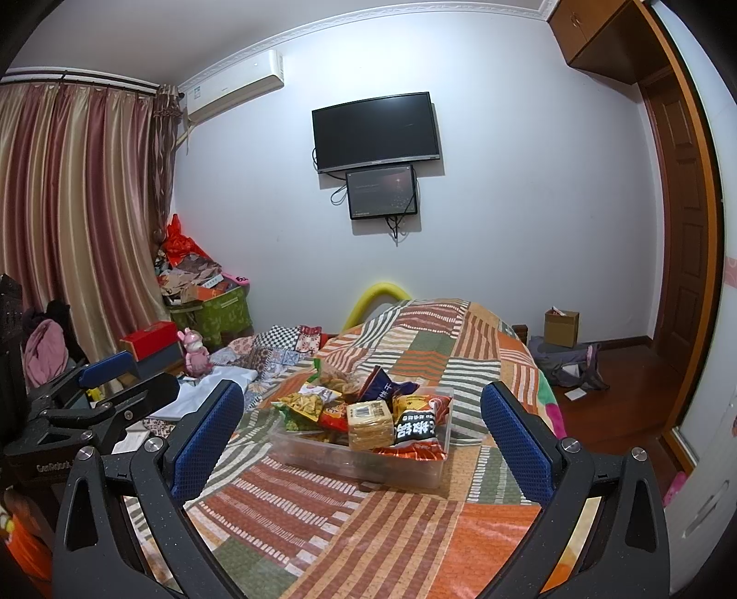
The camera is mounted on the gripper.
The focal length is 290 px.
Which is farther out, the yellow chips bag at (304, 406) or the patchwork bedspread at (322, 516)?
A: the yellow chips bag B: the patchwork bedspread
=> A
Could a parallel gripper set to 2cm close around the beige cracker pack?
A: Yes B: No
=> B
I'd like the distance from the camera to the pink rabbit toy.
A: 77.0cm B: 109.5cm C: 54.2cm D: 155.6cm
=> B
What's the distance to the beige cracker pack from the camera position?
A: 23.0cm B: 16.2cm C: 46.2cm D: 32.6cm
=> D
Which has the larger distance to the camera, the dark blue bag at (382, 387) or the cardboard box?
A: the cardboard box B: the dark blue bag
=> A
